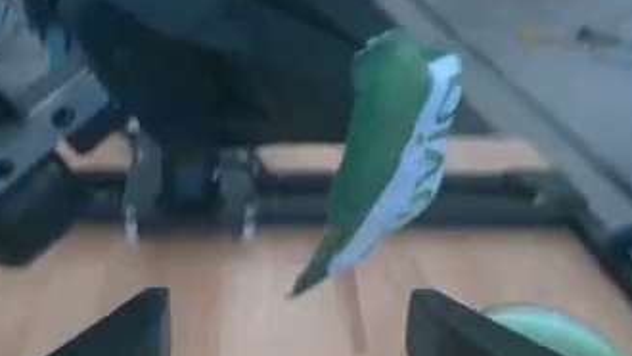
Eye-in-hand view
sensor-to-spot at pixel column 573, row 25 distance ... 433 centimetres
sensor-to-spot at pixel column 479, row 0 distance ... 447 centimetres
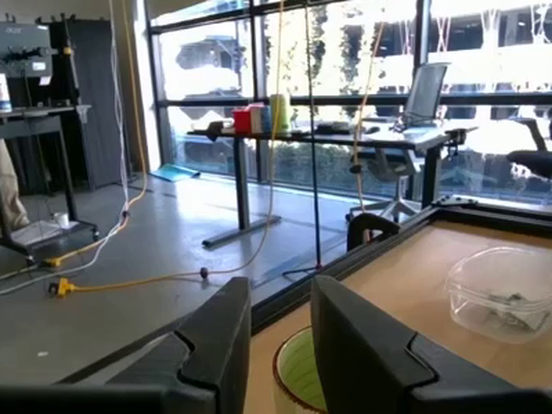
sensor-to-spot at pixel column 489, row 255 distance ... 52 centimetres
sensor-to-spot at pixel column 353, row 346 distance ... 8 centimetres
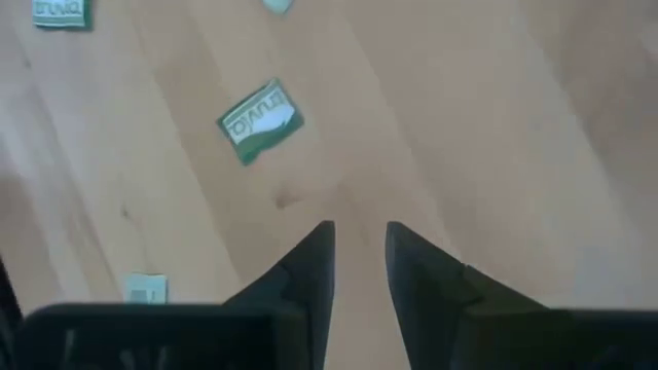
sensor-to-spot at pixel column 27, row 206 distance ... 26 centimetres
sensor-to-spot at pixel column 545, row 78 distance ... 19 centimetres
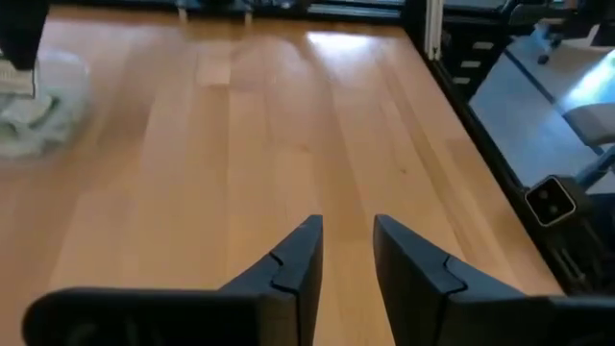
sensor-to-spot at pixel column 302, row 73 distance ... 47 centimetres
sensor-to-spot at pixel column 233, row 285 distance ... 6 centimetres
